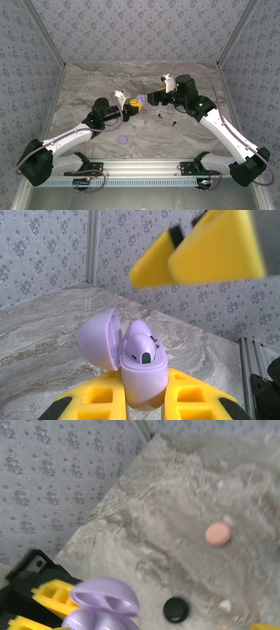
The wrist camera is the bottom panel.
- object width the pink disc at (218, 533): 0.049 metres
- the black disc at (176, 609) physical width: 0.049 metres
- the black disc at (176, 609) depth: 0.389 metres
